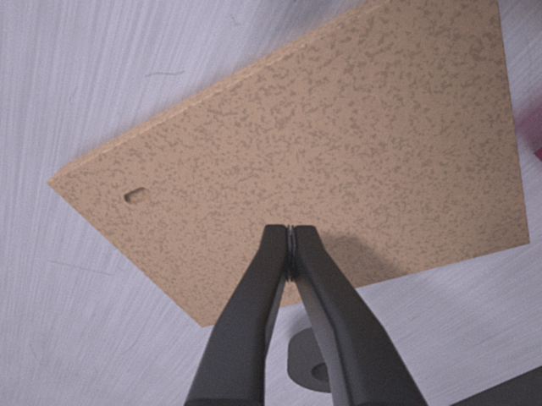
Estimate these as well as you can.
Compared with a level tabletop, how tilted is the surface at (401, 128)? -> 0°
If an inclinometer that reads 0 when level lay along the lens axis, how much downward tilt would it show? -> 52°
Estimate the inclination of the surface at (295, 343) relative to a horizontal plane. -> 90°
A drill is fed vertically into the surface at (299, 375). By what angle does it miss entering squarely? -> 0°
